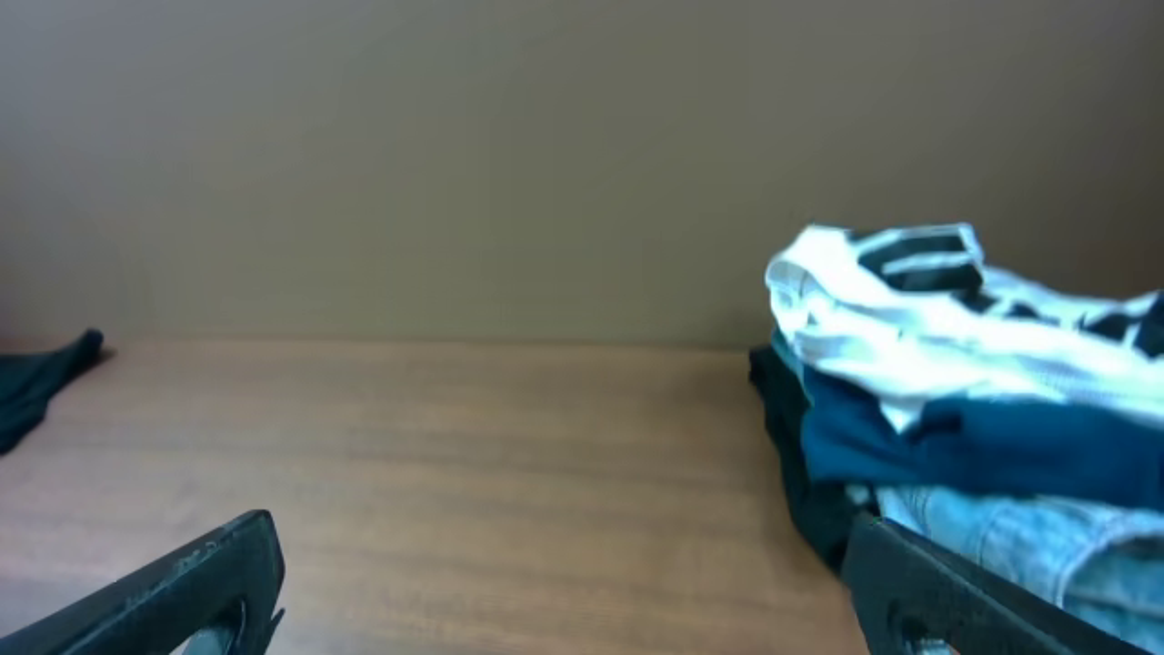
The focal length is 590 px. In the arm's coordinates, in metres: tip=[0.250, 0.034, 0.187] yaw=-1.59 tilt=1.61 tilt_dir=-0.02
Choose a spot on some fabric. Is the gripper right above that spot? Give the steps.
Fabric: at (1077, 548)
Where the gripper would land: below the picture
Offset right in the picture ≈ 0.212 m
Offset up in the picture ≈ 0.129 m
Picture right, in the arm's axes = (cos(yaw), sin(yaw)) = (cos(-1.59), sin(-1.59)) = (-0.019, -1.000)
Picture up, in the arm's axes = (-sin(yaw), cos(yaw)) = (1.000, -0.019)
Move = offset right × picture right + offset up × picture up = 0.212 × (-0.019, -1.000) + 0.129 × (1.000, -0.019) = (0.125, -0.214) m
Goal = tip + move = (0.250, 0.034) + (0.125, -0.214) = (0.375, -0.180) m
Distance to move = √(0.125² + (-0.214)²) = 0.248 m
Lined up (within 0.02 m)? 0.248 ≥ 0.02, so no
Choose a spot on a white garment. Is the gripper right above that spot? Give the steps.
White garment: at (923, 348)
Where the gripper would land: below the picture
Offset right in the picture ≈ 0.193 m
Offset up in the picture ≈ 0.238 m
Picture right, in the arm's axes = (cos(yaw), sin(yaw)) = (cos(-1.59), sin(-1.59)) = (-0.019, -1.000)
Picture up, in the arm's axes = (-sin(yaw), cos(yaw)) = (1.000, -0.019)
Move = offset right × picture right + offset up × picture up = 0.193 × (-0.019, -1.000) + 0.238 × (1.000, -0.019) = (0.234, -0.198) m
Goal = tip + move = (0.250, 0.034) + (0.234, -0.198) = (0.484, -0.164) m
Distance to move = √(0.234² + (-0.198)²) = 0.307 m
Lined up (within 0.02 m)? 0.307 ≥ 0.02, so no
